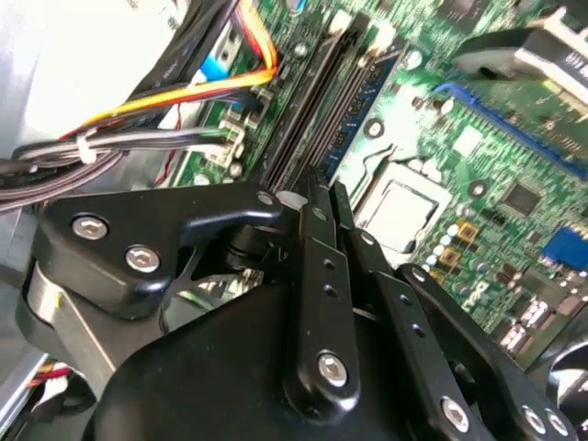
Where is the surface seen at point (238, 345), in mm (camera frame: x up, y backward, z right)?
(-25, -70, -10)

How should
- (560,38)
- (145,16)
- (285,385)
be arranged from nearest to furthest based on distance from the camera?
(285,385) < (560,38) < (145,16)

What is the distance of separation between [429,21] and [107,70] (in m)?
0.165

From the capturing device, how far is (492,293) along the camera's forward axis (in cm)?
24.5

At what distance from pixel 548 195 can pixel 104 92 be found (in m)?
0.264

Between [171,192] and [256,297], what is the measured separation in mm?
37

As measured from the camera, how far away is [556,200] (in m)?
0.224

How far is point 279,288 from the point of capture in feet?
0.297

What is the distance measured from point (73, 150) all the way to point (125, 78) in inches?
3.08

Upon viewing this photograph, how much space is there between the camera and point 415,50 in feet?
0.600

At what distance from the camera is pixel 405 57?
7.24 inches

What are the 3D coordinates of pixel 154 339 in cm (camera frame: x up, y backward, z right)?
(-2.4, -7.0, -2.7)

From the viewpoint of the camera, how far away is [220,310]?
0.077 metres

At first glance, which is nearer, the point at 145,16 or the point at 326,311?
the point at 326,311

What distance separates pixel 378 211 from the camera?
8.16 inches

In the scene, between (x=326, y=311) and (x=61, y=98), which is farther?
(x=61, y=98)

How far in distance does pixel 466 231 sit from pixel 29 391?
23.9 centimetres

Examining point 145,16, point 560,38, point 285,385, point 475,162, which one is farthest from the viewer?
point 475,162

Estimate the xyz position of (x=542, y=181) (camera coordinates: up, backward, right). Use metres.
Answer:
(0.022, -0.218, 0.151)

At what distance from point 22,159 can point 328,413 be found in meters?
0.131

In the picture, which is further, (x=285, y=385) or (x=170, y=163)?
(x=170, y=163)

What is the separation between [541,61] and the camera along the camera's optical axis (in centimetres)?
12.3

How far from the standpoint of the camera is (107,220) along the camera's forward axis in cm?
7.7
